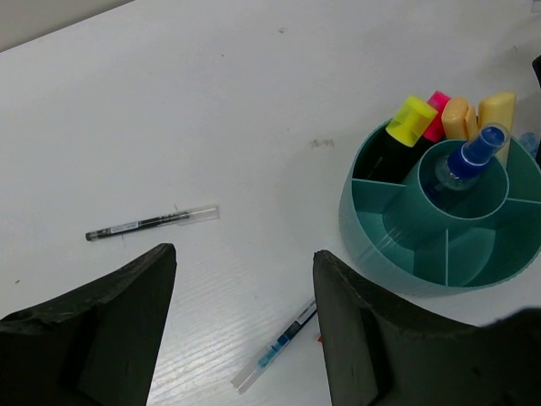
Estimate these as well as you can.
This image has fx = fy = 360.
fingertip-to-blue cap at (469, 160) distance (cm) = 17.7
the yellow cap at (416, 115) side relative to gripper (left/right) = right
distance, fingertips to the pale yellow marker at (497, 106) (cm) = 23.4
